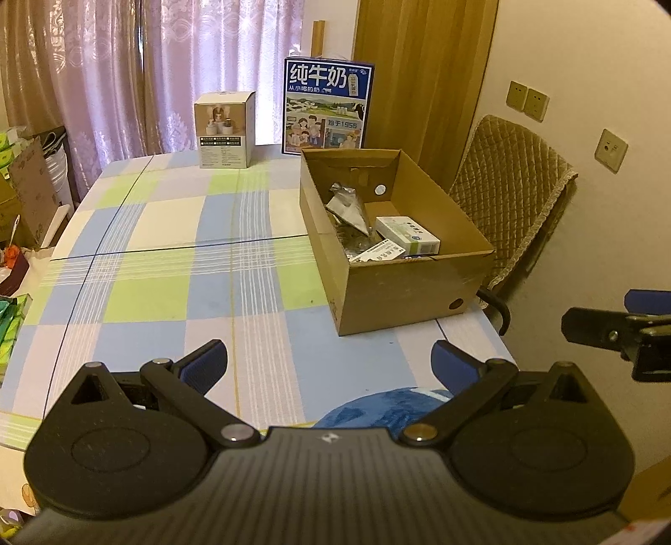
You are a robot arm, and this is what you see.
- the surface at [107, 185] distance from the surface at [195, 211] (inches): 13.1
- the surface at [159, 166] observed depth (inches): 29.5
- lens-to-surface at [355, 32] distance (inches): 27.6
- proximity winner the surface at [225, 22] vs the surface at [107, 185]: surface at [107, 185]
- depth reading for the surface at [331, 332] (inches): 16.7
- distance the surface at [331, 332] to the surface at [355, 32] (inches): 31.6
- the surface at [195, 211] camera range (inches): 23.9
